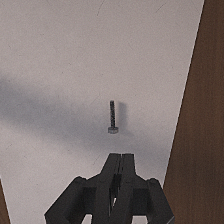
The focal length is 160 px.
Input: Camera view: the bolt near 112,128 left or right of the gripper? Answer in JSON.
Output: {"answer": "left"}
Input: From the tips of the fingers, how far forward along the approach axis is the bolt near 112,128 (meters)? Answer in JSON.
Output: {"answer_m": 0.139}
